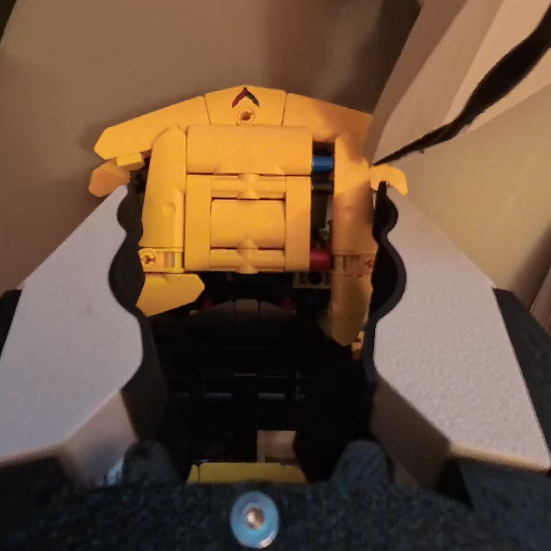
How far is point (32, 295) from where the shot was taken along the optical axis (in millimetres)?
87

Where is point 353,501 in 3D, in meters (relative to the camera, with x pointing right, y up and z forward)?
(0.009, -0.027, 0.055)

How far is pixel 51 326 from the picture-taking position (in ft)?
0.263

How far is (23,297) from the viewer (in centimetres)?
8.6

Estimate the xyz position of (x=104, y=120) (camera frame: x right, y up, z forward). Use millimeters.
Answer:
(-69, 64, 159)

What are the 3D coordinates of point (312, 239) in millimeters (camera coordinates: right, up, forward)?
(12, 14, 143)

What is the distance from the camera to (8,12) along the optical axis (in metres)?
0.145

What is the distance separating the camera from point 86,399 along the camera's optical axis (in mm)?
69

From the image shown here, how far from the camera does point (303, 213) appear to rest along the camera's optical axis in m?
0.134

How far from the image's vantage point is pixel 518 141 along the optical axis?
6.57 inches

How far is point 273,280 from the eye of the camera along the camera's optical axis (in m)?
0.144

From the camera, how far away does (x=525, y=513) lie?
0.059m

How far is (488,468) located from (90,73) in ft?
0.570
